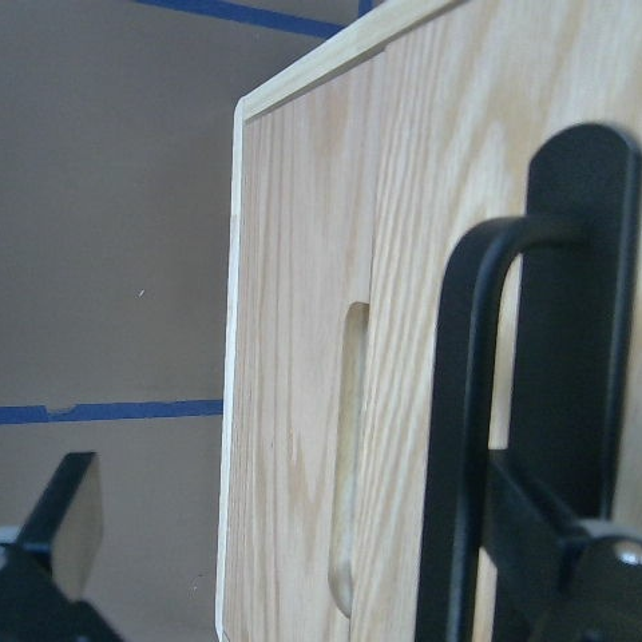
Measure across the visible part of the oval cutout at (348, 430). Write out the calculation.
Actual size ~ 12.1 cm
Edge pixels: (339, 607), (356, 302)
Apparent size = sqrt((356 - 339)**2 + (607 - 302)**2) = 305 px
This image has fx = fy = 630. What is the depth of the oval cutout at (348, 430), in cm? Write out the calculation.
Depth = focal length * actual size / apparent size = 630 * 12.1 / 305 = 25.0 cm
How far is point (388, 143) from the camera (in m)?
0.21
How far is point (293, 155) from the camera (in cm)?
29.4
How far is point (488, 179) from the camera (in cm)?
16.8
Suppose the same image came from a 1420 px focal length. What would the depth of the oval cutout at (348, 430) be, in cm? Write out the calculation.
Depth = focal length * actual size / apparent size = 1420 * 12.1 / 305 = 56.3 cm
